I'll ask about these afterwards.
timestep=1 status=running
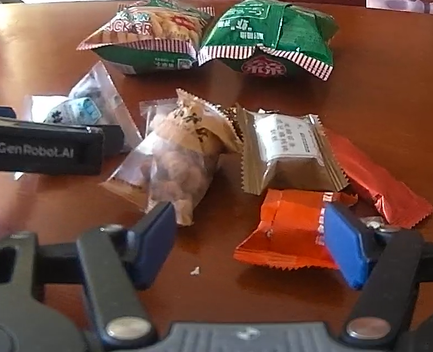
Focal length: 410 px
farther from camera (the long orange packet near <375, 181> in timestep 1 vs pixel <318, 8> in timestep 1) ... pixel <318, 8> in timestep 1
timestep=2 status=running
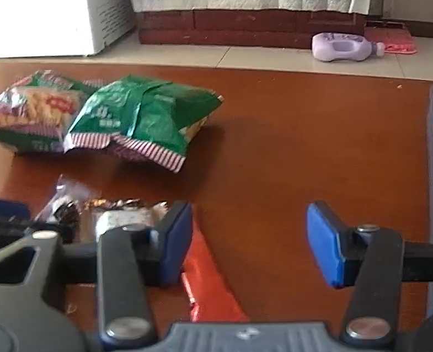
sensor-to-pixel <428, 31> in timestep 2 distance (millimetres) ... 1987
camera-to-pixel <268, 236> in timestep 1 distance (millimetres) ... 200
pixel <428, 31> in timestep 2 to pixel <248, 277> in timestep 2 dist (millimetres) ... 2262
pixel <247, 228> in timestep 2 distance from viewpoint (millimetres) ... 290
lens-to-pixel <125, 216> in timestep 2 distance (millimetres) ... 259
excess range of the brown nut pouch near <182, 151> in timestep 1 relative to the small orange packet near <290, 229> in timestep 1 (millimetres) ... 33
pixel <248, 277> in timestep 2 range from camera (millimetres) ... 252
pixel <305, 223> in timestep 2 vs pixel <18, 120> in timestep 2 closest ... pixel <305, 223> in timestep 2
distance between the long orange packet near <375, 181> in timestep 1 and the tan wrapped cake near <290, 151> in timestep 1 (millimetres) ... 54
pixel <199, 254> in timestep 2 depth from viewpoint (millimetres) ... 252
